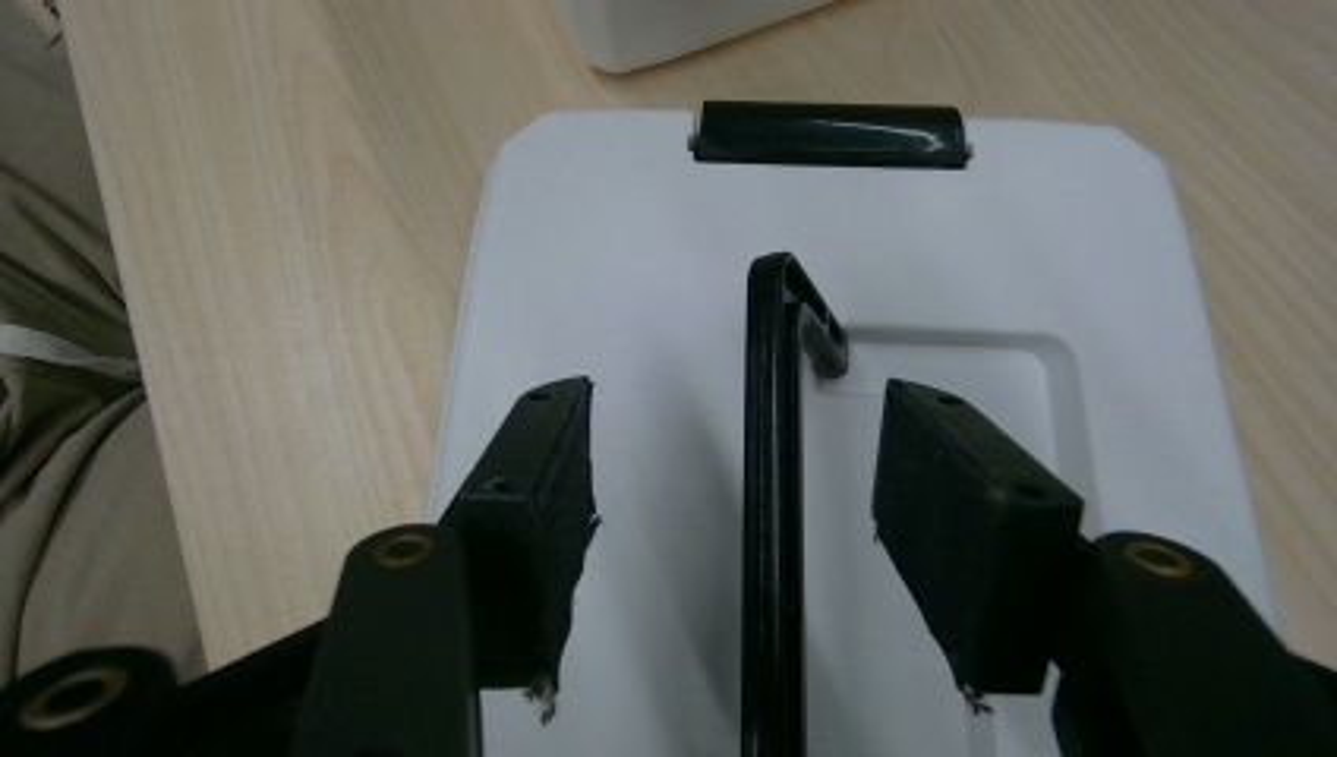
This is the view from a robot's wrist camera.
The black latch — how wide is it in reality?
1.7cm

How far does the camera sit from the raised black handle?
9.2cm

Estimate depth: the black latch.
18.2cm

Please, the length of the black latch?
7.0cm

